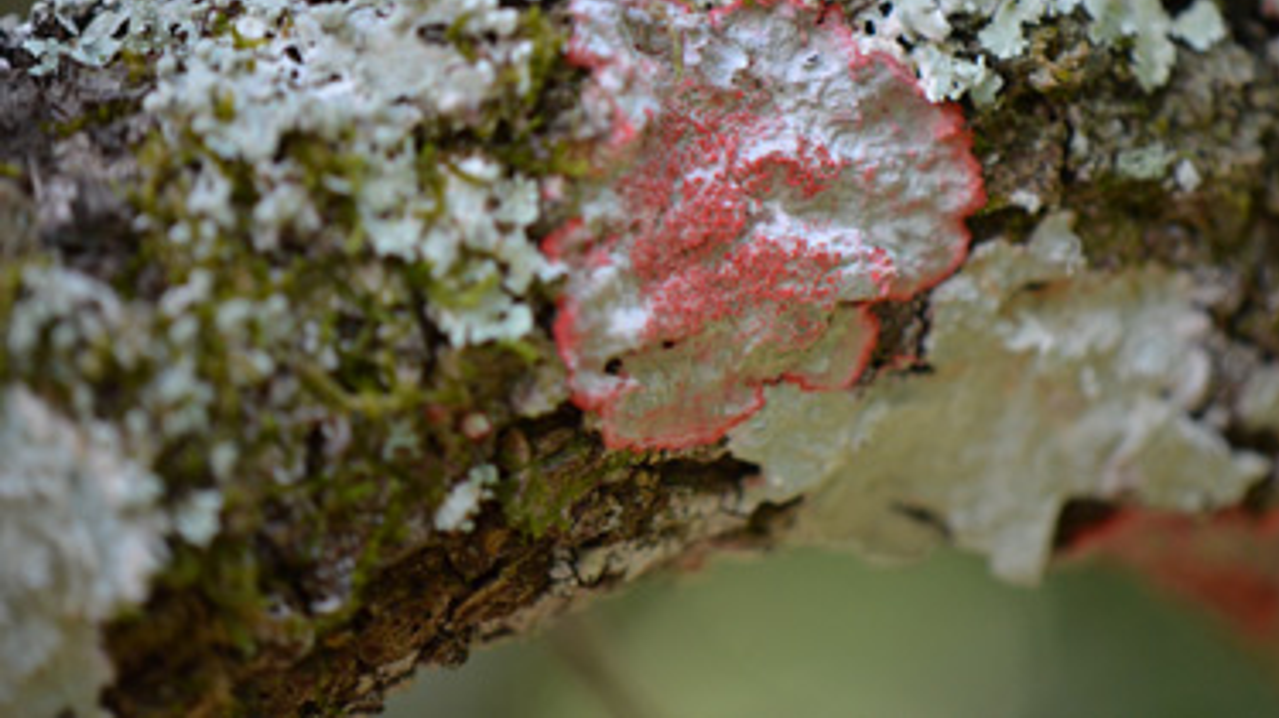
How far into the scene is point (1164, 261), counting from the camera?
16.9 centimetres

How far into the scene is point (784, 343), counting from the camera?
14.8 centimetres

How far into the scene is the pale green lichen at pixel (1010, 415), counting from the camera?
16.9 centimetres

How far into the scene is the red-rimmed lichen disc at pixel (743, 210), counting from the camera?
14.4 centimetres

